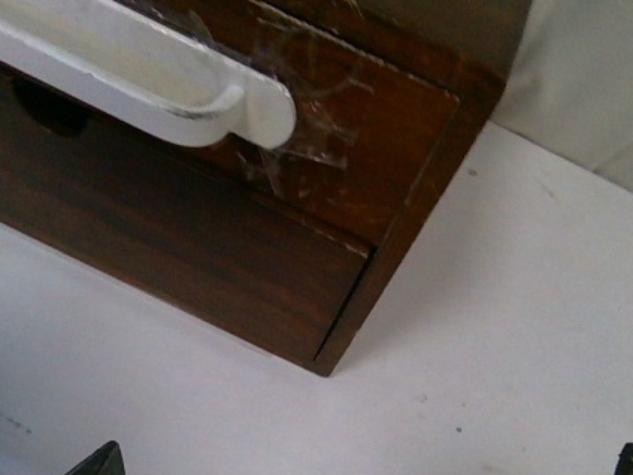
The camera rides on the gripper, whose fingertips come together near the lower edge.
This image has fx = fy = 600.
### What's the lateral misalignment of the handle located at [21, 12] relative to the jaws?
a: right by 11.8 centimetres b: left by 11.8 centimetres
b

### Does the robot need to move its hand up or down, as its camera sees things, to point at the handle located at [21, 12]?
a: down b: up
b

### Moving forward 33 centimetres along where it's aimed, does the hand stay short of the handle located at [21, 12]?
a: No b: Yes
a

